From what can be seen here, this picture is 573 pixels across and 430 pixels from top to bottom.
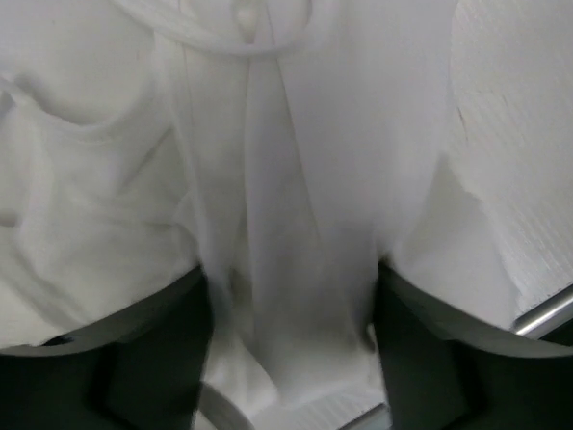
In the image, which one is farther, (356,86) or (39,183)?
(39,183)

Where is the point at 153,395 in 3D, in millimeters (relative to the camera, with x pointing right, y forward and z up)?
(-30, 85, -41)

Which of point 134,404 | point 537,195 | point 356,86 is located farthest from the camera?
point 537,195

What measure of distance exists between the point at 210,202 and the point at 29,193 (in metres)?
0.075

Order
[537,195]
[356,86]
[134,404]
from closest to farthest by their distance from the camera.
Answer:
1. [134,404]
2. [356,86]
3. [537,195]

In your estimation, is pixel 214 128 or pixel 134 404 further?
pixel 214 128

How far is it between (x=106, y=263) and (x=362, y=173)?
0.109 m

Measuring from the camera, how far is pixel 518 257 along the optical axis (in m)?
0.151

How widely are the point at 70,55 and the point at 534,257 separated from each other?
0.191 meters

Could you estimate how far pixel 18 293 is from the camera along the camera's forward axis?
0.160 meters

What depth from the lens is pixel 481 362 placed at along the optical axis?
58 millimetres

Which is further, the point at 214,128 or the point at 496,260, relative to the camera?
the point at 496,260

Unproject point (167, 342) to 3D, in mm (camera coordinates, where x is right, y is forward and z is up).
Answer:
(-30, 94, -32)

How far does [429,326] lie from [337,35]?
88 millimetres

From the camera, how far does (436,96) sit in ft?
0.409

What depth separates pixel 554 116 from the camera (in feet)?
0.439

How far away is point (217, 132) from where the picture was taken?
12.7 centimetres

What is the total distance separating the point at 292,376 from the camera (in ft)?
0.457

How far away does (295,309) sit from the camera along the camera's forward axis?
5.27 inches

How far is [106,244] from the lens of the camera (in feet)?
0.498

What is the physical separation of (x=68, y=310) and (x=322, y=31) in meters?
0.150

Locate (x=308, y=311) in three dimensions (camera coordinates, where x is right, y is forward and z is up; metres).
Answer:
(0.008, 0.134, -0.034)

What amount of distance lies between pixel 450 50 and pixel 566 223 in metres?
0.084
